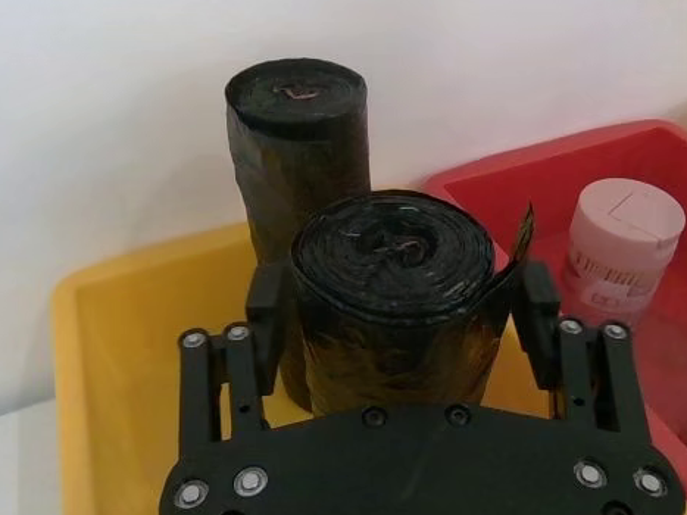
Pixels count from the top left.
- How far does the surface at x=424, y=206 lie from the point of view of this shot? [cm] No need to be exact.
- roughly 16 centimetres
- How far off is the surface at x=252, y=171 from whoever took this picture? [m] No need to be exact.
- roughly 0.20 metres
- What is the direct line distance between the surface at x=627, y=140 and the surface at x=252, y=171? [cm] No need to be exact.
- roughly 27 centimetres
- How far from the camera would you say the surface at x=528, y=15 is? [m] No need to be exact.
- roughly 0.28 metres
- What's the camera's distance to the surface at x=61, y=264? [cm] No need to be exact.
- roughly 27 centimetres
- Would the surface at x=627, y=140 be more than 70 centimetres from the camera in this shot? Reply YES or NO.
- NO
